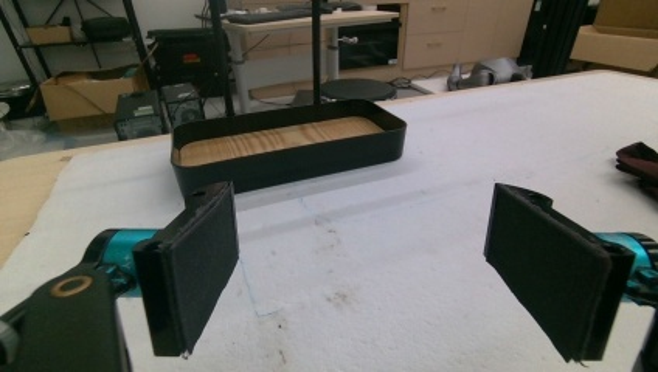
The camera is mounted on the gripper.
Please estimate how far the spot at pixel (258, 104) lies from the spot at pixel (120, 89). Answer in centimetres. ~86.5 cm
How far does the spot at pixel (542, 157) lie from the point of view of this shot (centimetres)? ~31.0 cm
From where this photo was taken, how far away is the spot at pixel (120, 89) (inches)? ~79.6 in
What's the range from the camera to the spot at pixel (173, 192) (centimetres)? ~27.2 cm
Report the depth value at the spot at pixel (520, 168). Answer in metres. ~0.294 m
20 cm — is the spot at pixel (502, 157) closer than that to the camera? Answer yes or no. no
